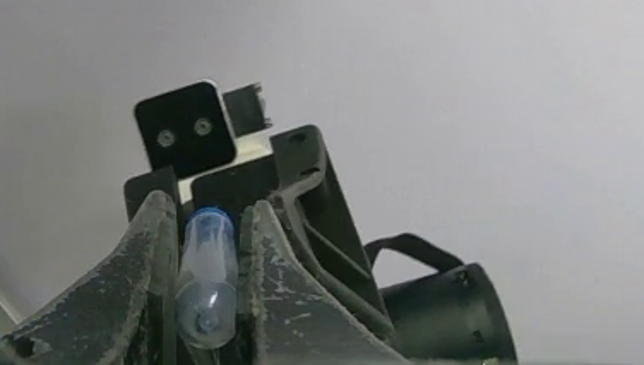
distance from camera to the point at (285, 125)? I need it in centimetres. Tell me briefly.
In camera coordinates, the point at (285, 125) has a depth of 75 centimetres.

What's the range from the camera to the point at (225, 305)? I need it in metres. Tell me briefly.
The z-distance from the camera to the point at (225, 305) is 0.09 metres.

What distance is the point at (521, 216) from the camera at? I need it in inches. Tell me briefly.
In camera coordinates, the point at (521, 216) has a depth of 29 inches.

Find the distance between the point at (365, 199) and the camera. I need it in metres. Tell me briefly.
The z-distance from the camera to the point at (365, 199) is 0.76 metres.

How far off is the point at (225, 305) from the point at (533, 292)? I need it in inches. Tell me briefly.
Going straight from the point at (533, 292) to the point at (225, 305) covers 27 inches.

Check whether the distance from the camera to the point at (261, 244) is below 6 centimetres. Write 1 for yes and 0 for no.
0

